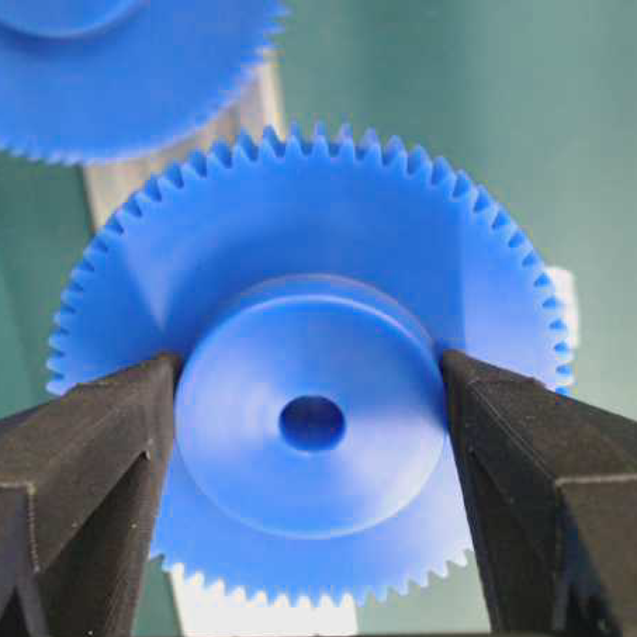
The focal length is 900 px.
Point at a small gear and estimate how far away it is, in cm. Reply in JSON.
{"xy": [314, 270], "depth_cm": 16.7}
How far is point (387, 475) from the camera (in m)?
0.168
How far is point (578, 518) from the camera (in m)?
0.097
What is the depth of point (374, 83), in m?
0.292
